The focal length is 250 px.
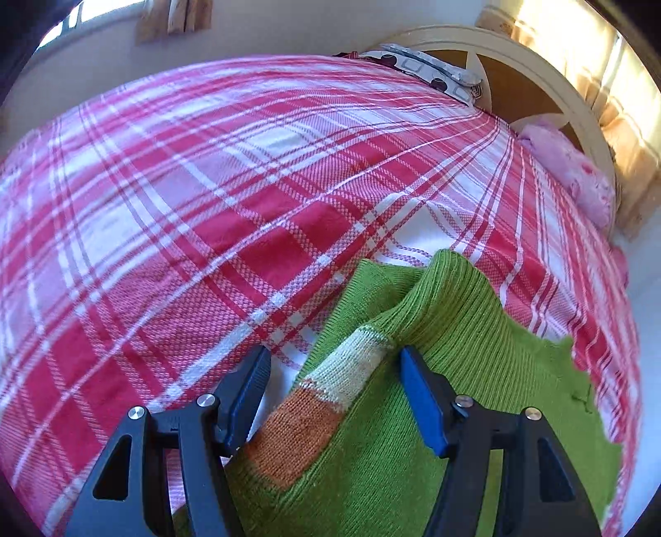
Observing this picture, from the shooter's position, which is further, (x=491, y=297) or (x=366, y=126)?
(x=366, y=126)

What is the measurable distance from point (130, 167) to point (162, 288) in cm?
14.5

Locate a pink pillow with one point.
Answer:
(570, 174)

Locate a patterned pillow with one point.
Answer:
(430, 70)

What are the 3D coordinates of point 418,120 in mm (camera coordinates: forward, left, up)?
(370, -153, 293)

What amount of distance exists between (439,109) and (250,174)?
0.599 meters

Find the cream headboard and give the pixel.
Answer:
(537,83)

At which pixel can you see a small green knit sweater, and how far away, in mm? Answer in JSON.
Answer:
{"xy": [485, 351], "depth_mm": 129}

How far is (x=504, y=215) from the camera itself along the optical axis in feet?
0.832

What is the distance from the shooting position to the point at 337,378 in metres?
0.099

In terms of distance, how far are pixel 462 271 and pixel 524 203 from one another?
1.049 feet

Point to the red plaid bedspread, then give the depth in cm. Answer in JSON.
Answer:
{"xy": [207, 215], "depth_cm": 14.4}

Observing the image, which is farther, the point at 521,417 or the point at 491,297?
the point at 491,297

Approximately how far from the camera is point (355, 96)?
0.355 metres

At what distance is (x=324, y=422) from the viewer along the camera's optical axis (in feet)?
0.298

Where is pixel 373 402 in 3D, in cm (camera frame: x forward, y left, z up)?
(10.4, -1.8, -5.3)

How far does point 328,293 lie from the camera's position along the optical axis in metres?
0.140

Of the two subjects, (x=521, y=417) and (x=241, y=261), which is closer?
(x=521, y=417)

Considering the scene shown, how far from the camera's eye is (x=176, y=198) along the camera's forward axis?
14.6 cm

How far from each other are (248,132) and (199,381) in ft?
0.724

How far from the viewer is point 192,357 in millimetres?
102

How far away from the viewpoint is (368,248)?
0.527 ft
